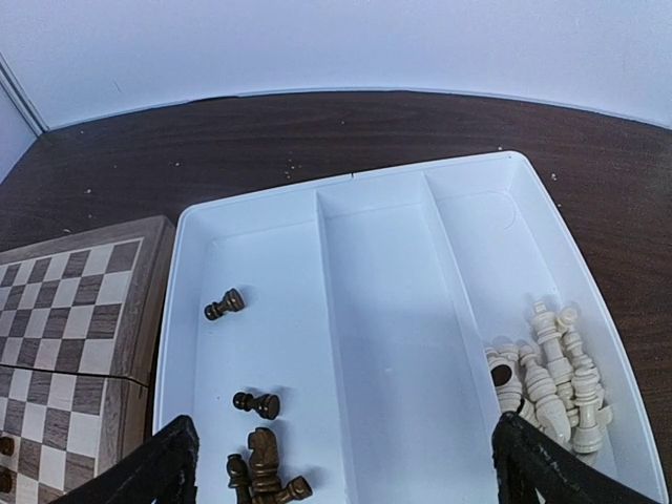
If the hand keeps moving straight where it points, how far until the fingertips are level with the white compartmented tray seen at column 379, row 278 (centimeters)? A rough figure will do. 15 cm
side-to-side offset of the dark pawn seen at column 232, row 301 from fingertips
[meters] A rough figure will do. Left 0.08 m
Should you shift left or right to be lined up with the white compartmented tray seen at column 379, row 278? Right
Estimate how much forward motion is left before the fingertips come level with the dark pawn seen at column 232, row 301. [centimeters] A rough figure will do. 14 cm
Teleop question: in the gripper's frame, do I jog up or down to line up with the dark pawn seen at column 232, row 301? Down
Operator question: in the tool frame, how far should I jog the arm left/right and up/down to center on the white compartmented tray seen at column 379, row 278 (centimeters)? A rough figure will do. Right 2 cm; down 3 cm
